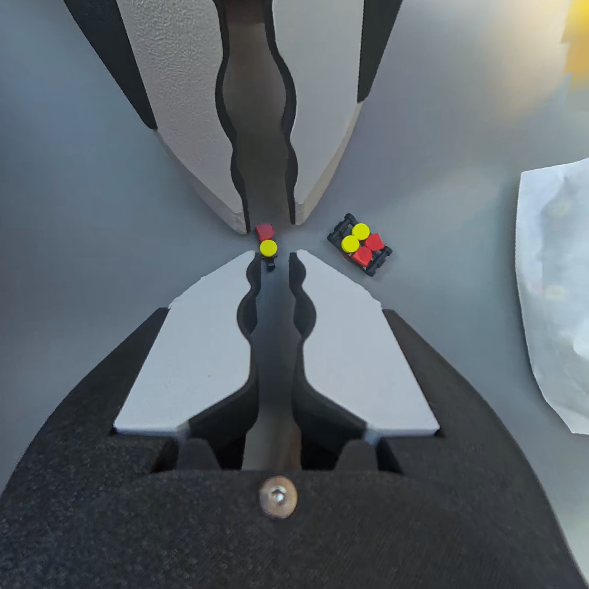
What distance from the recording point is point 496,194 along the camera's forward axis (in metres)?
0.17

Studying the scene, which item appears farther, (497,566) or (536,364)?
(536,364)

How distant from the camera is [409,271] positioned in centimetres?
16.3

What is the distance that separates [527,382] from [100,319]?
210mm

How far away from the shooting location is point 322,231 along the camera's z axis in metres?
0.16

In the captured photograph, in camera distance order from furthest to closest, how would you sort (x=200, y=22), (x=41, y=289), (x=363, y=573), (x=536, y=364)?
(x=536, y=364), (x=41, y=289), (x=200, y=22), (x=363, y=573)

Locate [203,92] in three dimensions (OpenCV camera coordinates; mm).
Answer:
(-29, -64, 94)

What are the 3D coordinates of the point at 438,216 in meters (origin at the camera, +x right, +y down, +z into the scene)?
(0.074, -0.042, 0.167)

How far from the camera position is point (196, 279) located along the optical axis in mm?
144

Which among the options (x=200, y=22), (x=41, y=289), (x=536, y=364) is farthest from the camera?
(x=536, y=364)

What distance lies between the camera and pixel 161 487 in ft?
0.17

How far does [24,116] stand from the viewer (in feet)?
0.44

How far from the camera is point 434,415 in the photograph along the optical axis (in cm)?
6.9

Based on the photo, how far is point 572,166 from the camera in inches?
6.14

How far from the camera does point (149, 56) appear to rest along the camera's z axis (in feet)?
0.28

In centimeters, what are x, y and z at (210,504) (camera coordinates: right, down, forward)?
(-1.3, 3.2, 4.9)

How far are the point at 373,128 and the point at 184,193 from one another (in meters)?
0.10

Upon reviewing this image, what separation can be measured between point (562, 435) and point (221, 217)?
0.657ft

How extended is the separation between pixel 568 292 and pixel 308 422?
139 mm

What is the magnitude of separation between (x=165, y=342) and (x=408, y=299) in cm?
12.1

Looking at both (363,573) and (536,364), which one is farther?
(536,364)

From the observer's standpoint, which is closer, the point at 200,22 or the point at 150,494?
the point at 150,494

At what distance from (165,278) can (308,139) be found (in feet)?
0.28
